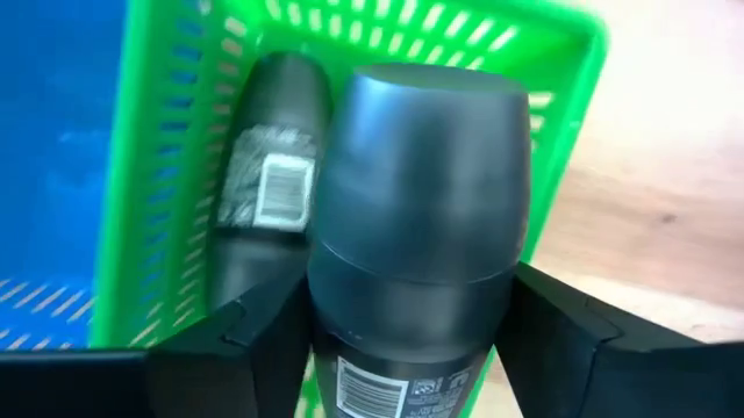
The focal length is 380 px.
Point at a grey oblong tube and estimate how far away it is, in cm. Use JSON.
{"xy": [420, 199], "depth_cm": 6.5}
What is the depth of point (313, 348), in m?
0.09
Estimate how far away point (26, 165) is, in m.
0.15
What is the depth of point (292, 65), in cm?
12.1
